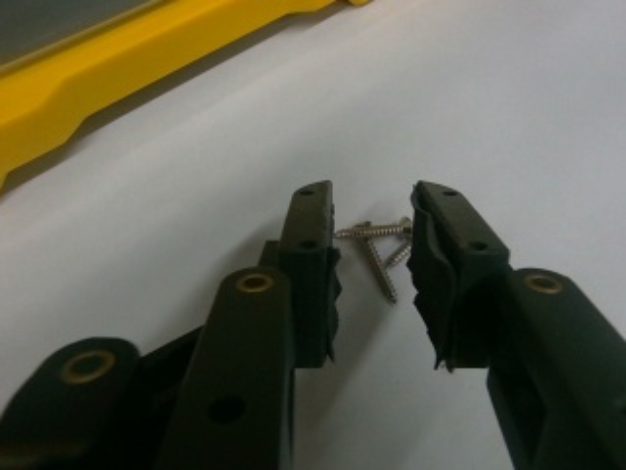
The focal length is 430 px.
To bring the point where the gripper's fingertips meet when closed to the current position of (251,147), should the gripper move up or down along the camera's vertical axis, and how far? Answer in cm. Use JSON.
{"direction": "up", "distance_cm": 2.3}

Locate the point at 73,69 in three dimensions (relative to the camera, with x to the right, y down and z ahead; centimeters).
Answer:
(-6.2, -4.3, 11.4)

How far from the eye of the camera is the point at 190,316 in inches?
4.47

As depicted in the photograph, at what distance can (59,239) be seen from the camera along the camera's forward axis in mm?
121

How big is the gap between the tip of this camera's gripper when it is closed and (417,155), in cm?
4.5

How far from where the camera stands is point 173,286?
0.117m

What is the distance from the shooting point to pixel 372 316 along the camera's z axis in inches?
4.56

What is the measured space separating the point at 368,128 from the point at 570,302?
0.303 ft

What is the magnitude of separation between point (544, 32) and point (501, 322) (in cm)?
15.3

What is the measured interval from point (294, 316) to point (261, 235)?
0.169 ft

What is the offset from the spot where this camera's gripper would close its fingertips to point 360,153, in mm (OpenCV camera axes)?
(3, -22, 32)

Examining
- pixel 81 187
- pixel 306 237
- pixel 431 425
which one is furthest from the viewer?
pixel 81 187

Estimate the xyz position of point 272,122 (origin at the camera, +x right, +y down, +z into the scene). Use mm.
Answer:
(-13, -37, 142)

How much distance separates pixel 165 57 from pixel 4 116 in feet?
0.145

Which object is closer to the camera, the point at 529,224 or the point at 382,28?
the point at 529,224

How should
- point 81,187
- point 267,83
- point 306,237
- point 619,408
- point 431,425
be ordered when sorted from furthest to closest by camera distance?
point 267,83 → point 81,187 → point 431,425 → point 306,237 → point 619,408

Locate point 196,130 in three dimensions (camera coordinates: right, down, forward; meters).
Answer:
(-0.037, -0.033, 0.139)

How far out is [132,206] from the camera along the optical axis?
12.6 cm

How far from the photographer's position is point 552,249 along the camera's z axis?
12.7cm

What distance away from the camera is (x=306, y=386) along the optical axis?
0.352 ft

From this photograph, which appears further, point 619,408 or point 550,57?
point 550,57

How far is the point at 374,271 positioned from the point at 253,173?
0.158ft

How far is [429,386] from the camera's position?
4.27 inches

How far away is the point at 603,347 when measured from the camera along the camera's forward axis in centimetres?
5.9

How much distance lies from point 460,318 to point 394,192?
6.2 centimetres

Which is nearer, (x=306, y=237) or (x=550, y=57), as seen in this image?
(x=306, y=237)

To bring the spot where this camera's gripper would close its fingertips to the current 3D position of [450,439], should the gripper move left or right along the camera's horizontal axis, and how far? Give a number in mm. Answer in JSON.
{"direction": "right", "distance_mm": 22}
